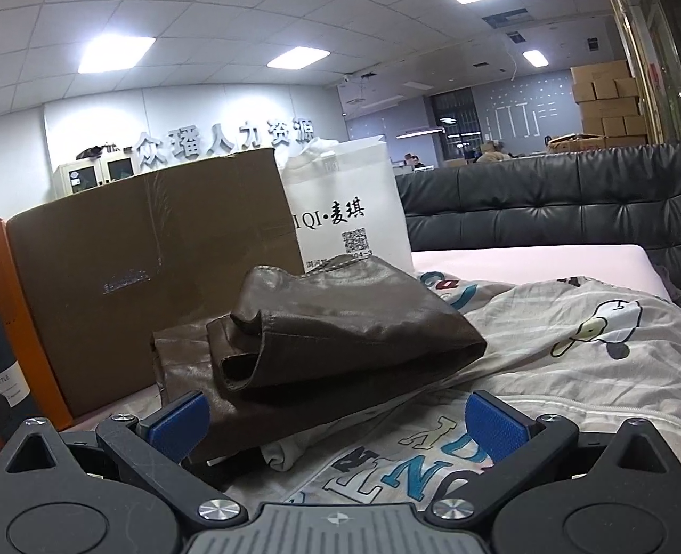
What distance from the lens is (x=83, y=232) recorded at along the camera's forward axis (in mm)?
424

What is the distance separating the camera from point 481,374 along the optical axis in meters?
0.307

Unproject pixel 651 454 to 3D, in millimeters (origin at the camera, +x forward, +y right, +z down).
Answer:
(62, 70, 38)

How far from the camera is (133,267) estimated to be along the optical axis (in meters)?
0.468

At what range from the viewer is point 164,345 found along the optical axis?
314 mm

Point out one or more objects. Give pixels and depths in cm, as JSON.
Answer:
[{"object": "cardboard box", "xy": [152, 264], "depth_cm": 48.4}, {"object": "printed sheet", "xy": [589, 366], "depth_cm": 24.8}, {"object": "folded brown jacket", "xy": [343, 326], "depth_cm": 26.4}]

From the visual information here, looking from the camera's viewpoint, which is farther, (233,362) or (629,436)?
(233,362)

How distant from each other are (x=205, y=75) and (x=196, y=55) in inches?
26.31

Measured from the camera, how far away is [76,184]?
9.692ft

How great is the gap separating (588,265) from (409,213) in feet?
4.418

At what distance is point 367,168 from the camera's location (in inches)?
26.40

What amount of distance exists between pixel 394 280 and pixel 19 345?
17.54 inches

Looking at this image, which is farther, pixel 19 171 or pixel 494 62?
pixel 494 62

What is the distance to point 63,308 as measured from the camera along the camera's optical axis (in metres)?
0.408

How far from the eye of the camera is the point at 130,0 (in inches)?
76.82

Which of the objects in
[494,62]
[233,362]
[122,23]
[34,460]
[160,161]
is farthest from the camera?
[494,62]

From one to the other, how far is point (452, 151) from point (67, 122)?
499.6 cm

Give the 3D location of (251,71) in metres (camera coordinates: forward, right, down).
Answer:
(4.244, -1.062, -2.484)
